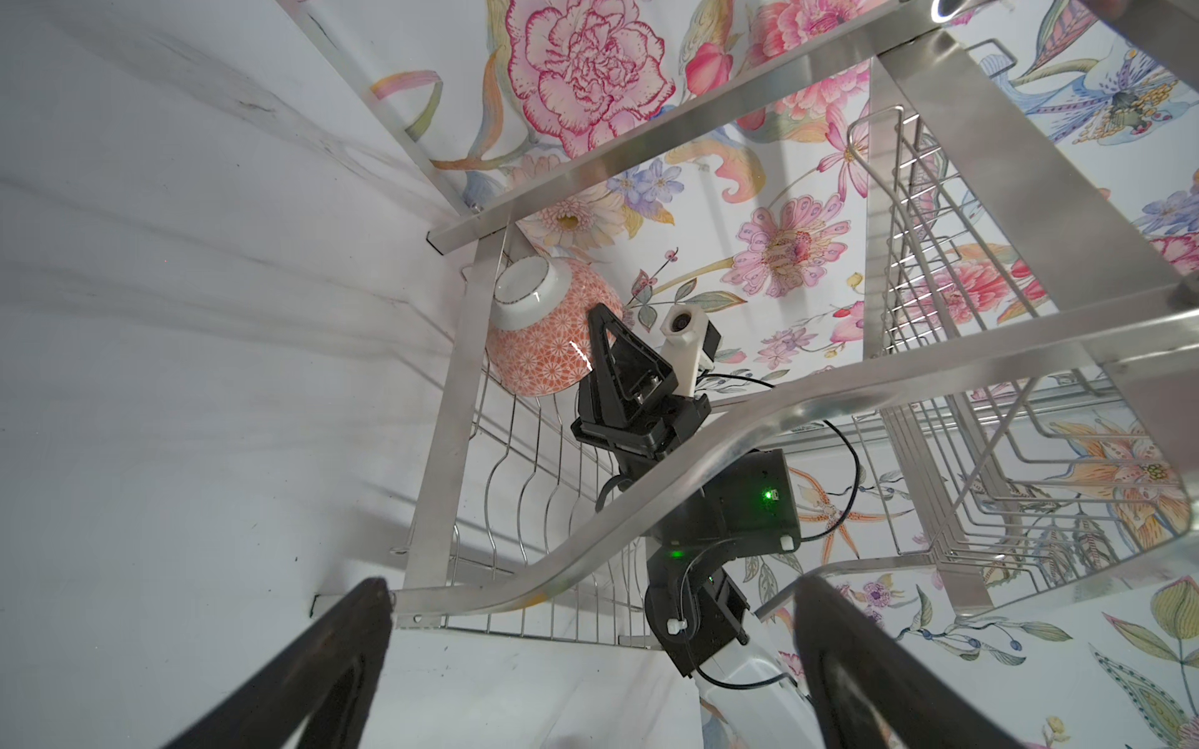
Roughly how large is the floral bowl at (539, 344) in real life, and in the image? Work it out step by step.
Physical size ≈ 10.4 cm
Edges: (504, 388), (581, 263)
Apparent size = √((581 - 504)² + (388 - 263)²) = 147 px
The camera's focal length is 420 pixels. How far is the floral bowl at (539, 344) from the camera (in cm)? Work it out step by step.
Depth = focal length · physical size / apparent size = 420 · 10.4 / 147 = 29.7 cm
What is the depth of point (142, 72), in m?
0.202
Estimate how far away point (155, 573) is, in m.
0.169
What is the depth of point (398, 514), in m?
0.272
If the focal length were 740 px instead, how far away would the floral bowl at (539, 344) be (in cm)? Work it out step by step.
Depth = focal length · physical size / apparent size = 740 · 10.4 / 147 = 52.4 cm
